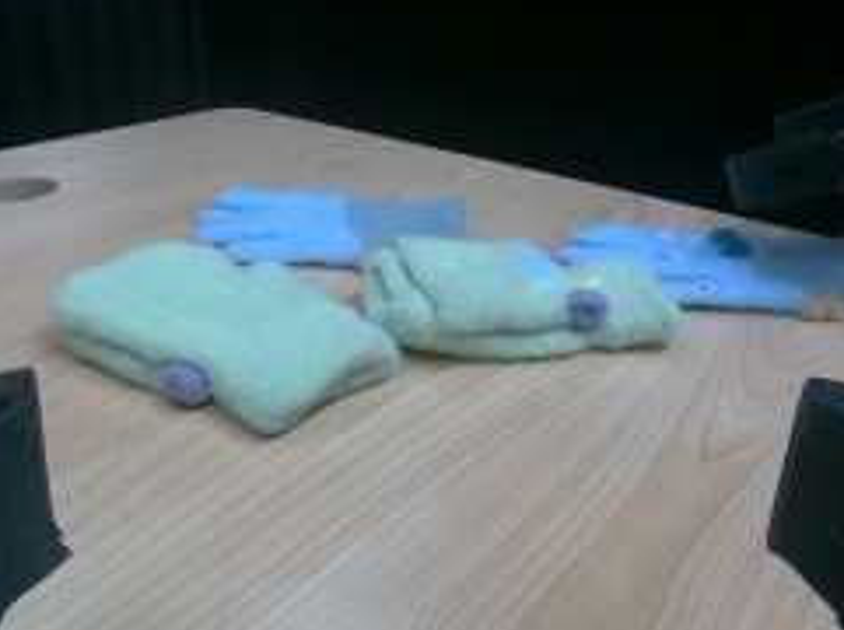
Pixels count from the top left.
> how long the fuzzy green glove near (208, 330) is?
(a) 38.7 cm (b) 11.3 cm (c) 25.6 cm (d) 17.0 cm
b
